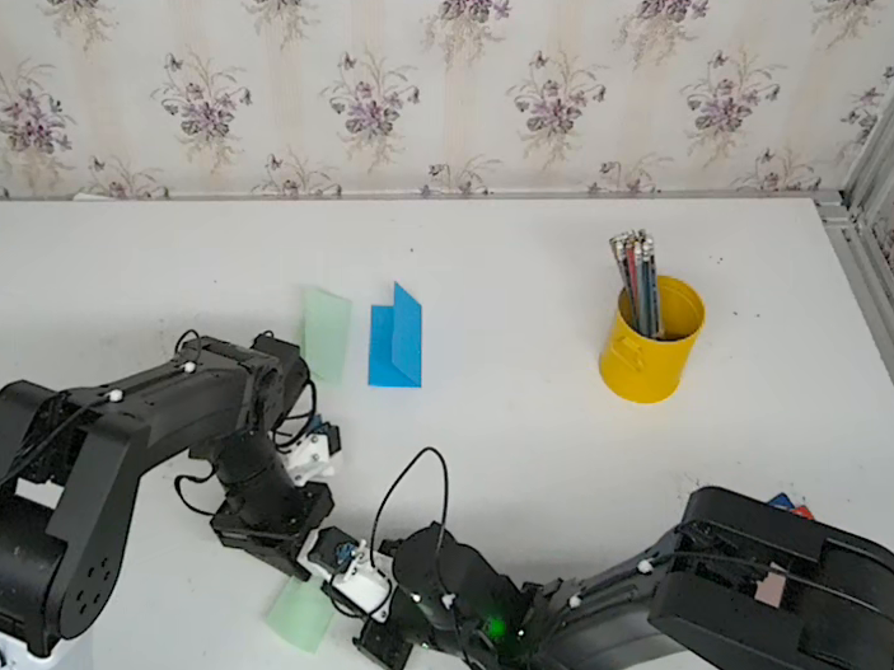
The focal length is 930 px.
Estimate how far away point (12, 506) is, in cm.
53.5
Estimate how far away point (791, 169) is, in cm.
126.4
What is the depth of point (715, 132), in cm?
121.2
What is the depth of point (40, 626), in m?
0.51
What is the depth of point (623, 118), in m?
1.20
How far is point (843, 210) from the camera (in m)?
1.26
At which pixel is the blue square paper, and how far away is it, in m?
(394, 345), 1.032 m
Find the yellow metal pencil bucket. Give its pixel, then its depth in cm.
(633, 365), 97.0 cm
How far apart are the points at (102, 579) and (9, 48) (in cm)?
78.3
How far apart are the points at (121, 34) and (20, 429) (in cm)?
69.0
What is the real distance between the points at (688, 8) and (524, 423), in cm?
51.7
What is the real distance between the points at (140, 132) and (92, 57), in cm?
11.4
